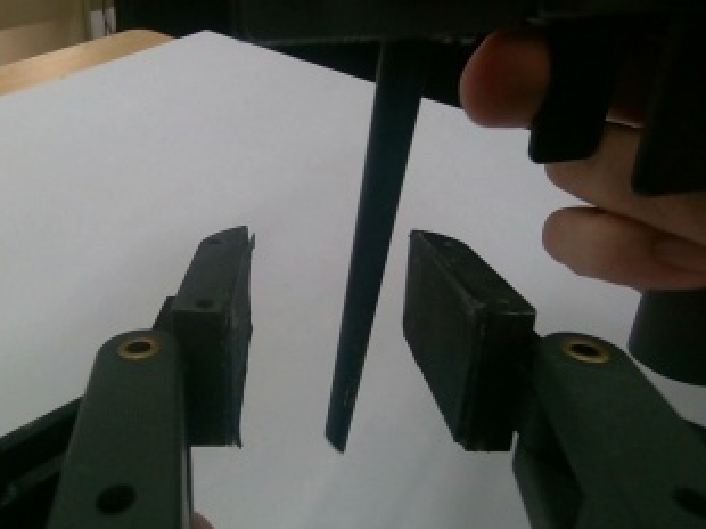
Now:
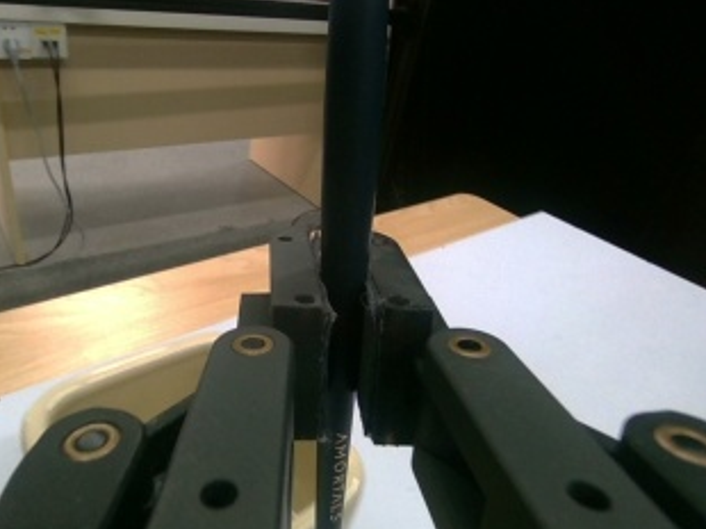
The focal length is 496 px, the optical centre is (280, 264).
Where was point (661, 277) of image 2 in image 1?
[306, 70]
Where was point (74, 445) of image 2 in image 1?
on the gripper
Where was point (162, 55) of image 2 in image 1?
out of view
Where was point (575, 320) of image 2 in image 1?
[192, 121]
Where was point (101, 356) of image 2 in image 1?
out of view
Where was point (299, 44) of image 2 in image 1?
out of view
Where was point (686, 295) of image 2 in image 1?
[324, 82]
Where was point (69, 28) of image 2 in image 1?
out of view
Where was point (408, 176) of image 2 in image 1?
hidden
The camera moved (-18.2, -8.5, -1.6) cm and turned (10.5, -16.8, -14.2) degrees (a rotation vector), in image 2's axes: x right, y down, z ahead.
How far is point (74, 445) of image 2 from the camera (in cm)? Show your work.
Same point in image 1: it moves with the camera, so can't triangulate
Depth ~ 5.9 cm
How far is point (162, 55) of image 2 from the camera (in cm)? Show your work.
Same point in image 1: out of view, so can't triangulate
Depth ~ 141.3 cm
